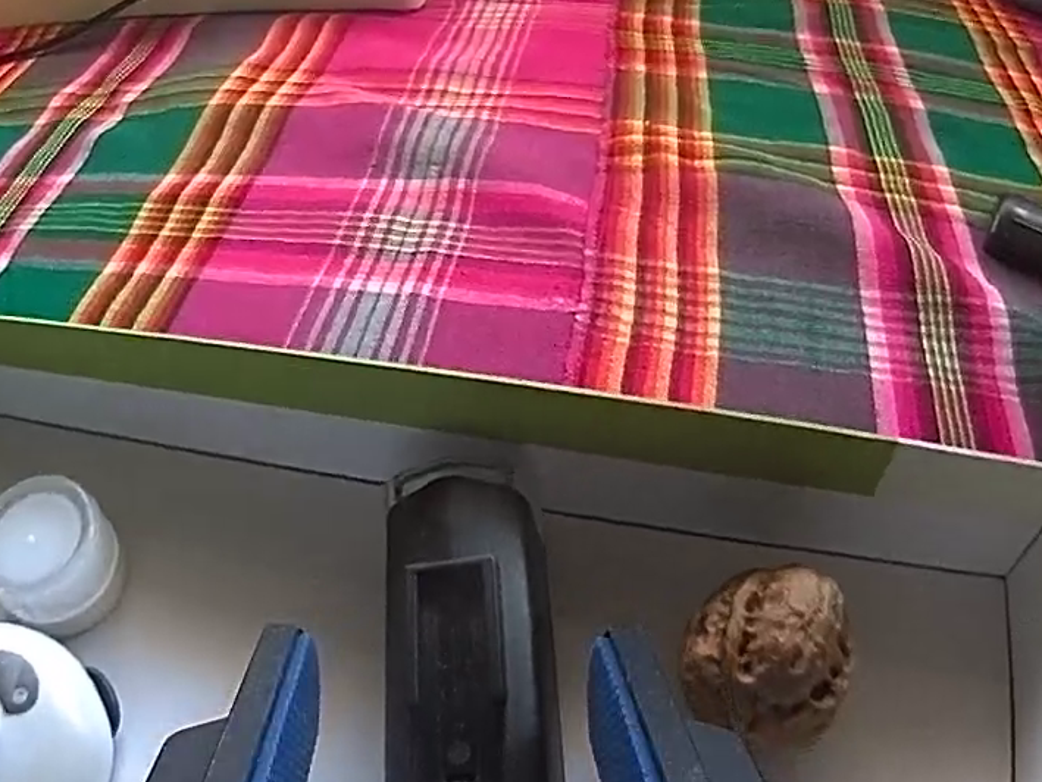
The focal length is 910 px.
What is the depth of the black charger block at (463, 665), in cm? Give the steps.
Actual span: about 2.5 cm
Endpoints: (385, 665), (553, 665)
Span in pixels = 553 - 385 = 168 px
Distance = focal length * actual span / span in pixels = 910 * 2.5 / 168 = 13.5 cm
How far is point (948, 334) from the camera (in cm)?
19.4
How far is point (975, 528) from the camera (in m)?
0.14
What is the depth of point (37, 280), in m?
0.23
